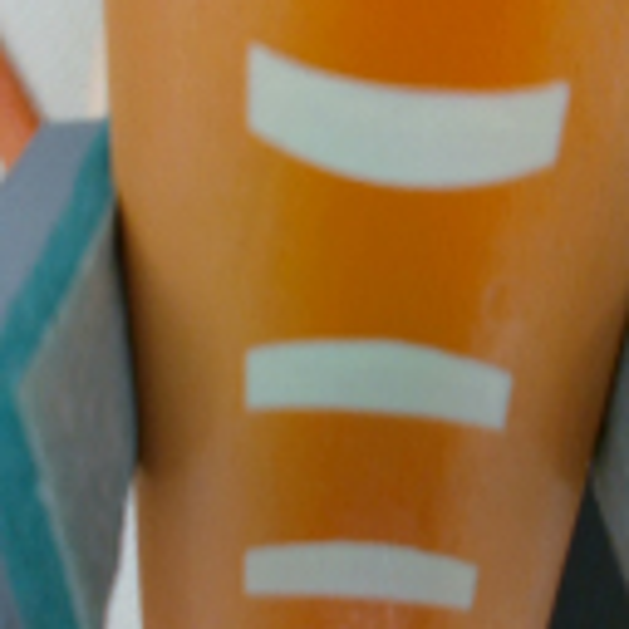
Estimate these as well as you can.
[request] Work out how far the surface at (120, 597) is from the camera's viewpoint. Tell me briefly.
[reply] 29.8 cm.
